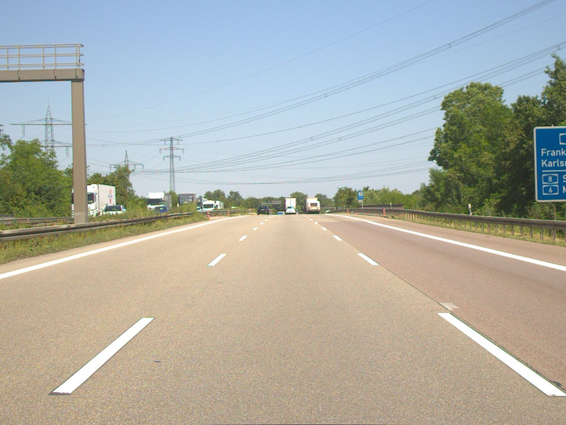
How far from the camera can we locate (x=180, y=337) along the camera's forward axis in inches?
524

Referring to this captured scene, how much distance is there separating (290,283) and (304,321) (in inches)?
243

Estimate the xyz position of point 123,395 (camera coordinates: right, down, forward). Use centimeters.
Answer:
(-123, 140, 936)

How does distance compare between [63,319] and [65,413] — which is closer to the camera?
[65,413]

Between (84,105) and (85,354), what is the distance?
39.5 meters

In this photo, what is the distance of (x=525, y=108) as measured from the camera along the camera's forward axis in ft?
227

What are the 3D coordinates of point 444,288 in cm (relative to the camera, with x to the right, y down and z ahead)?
(265, 124, 1984)

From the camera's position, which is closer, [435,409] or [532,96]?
[435,409]

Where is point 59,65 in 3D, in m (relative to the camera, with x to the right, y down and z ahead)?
(-9.36, -6.11, 50.86)

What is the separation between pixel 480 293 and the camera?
1903 cm

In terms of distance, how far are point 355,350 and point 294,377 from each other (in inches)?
73.3

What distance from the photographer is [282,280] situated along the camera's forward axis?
2206 cm

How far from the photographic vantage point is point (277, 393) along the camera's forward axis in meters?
9.42

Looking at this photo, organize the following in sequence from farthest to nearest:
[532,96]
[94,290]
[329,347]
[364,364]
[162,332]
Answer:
[532,96] > [94,290] > [162,332] > [329,347] > [364,364]

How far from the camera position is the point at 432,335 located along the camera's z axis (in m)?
13.3

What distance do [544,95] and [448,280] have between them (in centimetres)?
4873

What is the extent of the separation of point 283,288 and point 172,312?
4334 mm

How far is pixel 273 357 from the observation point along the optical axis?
11.7m

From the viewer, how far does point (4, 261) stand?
28.8 m

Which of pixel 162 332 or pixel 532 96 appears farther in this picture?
pixel 532 96

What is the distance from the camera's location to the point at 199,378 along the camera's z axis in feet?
33.7

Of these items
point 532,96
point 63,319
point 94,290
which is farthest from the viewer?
point 532,96

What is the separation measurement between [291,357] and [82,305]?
20.6ft
